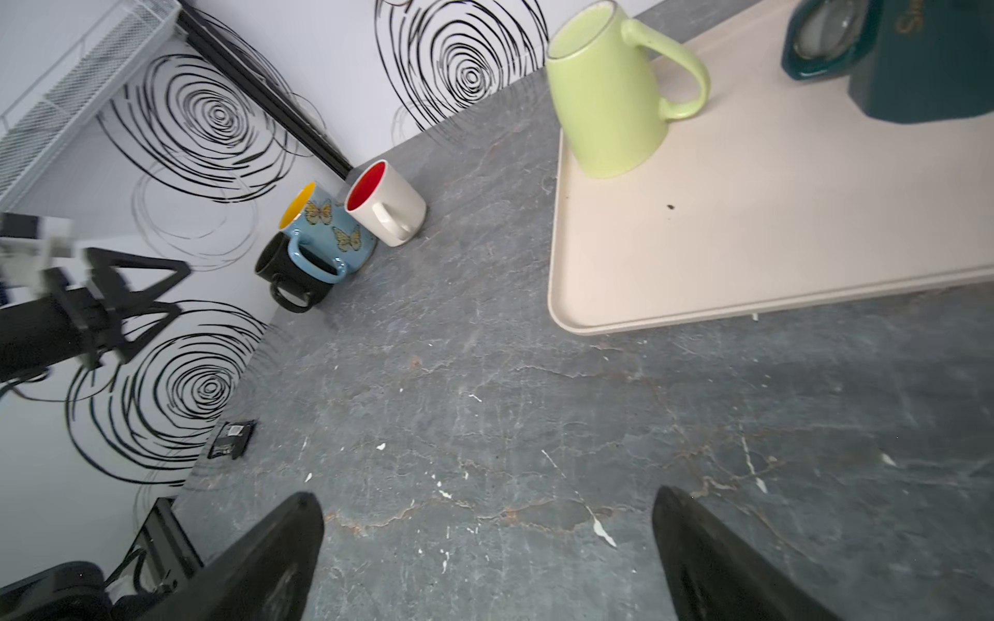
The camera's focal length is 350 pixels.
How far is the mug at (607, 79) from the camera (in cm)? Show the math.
True span ≈ 11.9 cm
Edge pixels: (560, 28), (663, 139)
Apparent span = √((663 − 560)² + (139 − 28)²) = 151 px
Distance from the camera = focal length × true span ÷ apparent span = 350 × 11.9 ÷ 151 = 27.6 cm
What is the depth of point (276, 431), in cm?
48.1
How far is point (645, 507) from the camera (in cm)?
19.4
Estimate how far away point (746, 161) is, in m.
0.25
